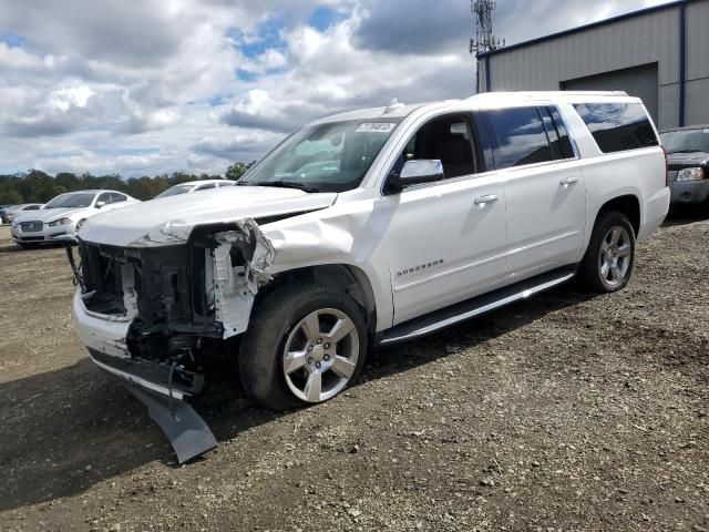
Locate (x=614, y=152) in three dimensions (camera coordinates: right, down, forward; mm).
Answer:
(2508, -1096, 5566)

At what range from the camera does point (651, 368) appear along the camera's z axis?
156 inches

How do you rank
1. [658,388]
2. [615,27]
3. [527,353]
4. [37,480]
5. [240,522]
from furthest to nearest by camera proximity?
[615,27], [527,353], [658,388], [37,480], [240,522]

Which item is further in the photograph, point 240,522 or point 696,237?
point 696,237

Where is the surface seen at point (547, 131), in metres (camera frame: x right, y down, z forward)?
(1.70, -1.19, 5.08)

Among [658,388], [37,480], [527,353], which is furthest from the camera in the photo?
[527,353]

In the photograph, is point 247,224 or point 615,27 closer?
point 247,224

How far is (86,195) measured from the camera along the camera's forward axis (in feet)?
53.2

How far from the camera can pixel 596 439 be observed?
310cm

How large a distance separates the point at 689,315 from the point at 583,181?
1.47 metres

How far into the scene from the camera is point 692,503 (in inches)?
99.1

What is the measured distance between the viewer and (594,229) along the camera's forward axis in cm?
549

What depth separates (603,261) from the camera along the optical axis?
18.7 feet

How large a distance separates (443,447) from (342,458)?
0.55m

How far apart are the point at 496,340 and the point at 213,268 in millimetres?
2538

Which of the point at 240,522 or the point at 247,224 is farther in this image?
the point at 247,224

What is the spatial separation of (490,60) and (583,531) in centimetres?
2376

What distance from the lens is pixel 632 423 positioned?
3238mm

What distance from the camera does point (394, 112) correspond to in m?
4.41

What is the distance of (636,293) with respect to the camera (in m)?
5.79

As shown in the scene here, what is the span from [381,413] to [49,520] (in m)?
1.84

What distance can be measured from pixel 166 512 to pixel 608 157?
15.8 ft

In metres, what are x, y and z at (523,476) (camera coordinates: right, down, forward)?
(0.82, 1.02, 2.81)
